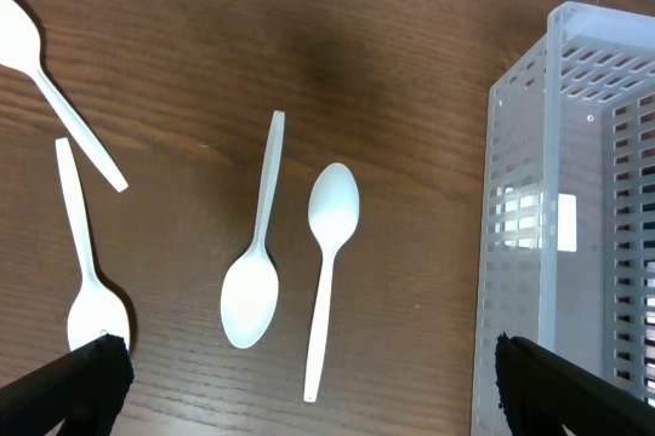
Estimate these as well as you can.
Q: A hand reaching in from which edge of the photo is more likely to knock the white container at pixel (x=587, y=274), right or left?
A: right
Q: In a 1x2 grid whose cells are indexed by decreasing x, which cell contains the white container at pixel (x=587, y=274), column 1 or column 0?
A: column 0
